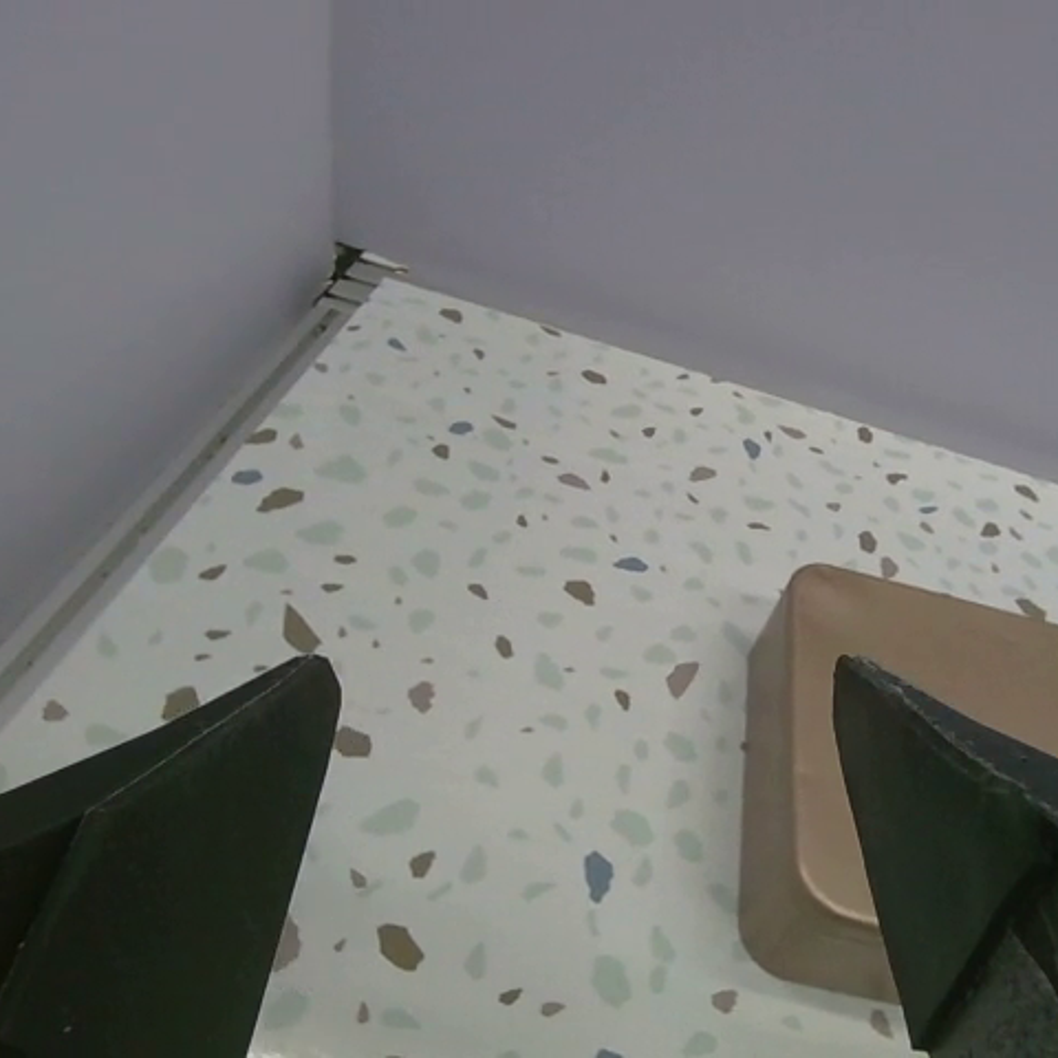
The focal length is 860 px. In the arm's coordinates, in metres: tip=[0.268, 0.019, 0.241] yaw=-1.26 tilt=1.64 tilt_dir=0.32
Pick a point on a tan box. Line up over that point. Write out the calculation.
Tan box: pixel (1039, 682)
Where the gripper would land: (468, 1055)
Offset right in the picture ~ 0.249 m
Offset up in the picture ~ 0.153 m
Picture right, in the arm's axes = (cos(yaw), sin(yaw)) = (cos(-1.26), sin(-1.26)) = (0.306, -0.952)
Picture up, in the arm's axes = (-sin(yaw), cos(yaw)) = (0.952, 0.306)
Move = offset right * picture right + offset up * picture up = 0.249 * (0.306, -0.952) + 0.153 * (0.952, 0.306) = (0.222, -0.190) m
New position = tip + move = (0.268, 0.019) + (0.222, -0.190) = (0.490, -0.171) m
Distance to move = sqrt(0.222**2 + (-0.190)**2) = 0.292 m
Lined up before moving (within 0.02 m)? 0.292 >= 0.02, so no
